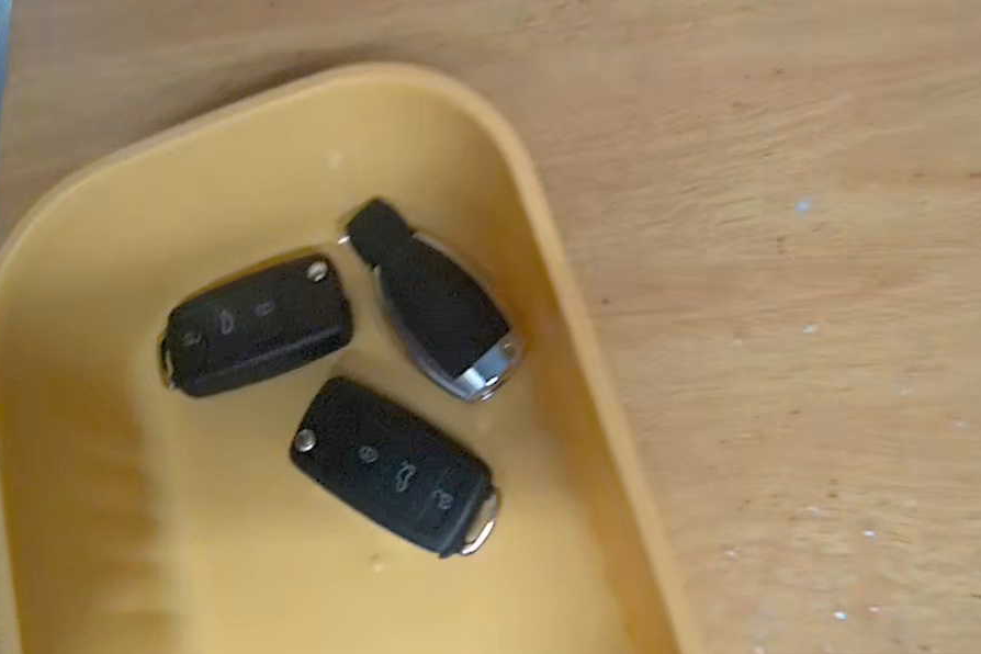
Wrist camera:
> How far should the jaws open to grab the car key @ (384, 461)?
3.4 cm.
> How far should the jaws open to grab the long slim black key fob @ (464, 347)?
3.0 cm.
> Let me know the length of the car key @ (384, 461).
7.0 cm.
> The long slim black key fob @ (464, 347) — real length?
7.7 cm.
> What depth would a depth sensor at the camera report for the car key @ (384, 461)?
23.6 cm.
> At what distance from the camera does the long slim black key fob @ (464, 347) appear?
24.3 cm.
